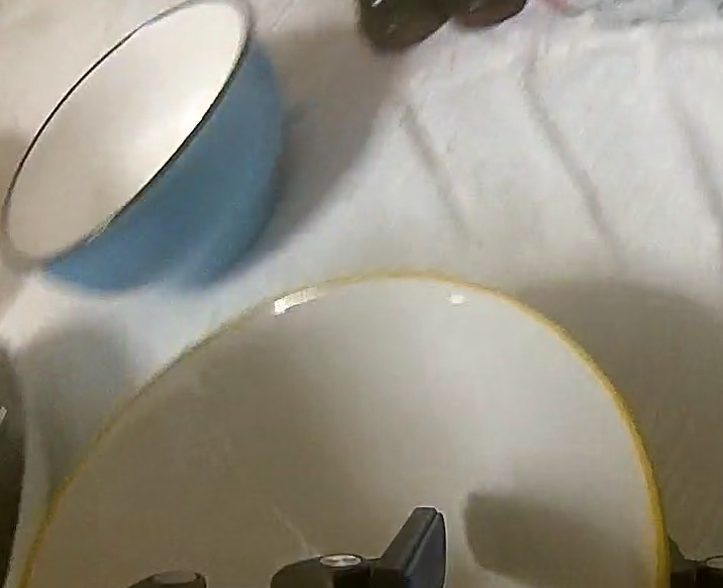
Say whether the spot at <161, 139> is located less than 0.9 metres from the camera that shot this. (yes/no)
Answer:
yes
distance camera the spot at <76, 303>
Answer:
37.5 centimetres
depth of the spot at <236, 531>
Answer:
16.7 centimetres
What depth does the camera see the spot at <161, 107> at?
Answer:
35.4 centimetres
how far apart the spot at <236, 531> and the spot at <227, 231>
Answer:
15.0 centimetres
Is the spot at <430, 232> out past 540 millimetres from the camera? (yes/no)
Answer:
no
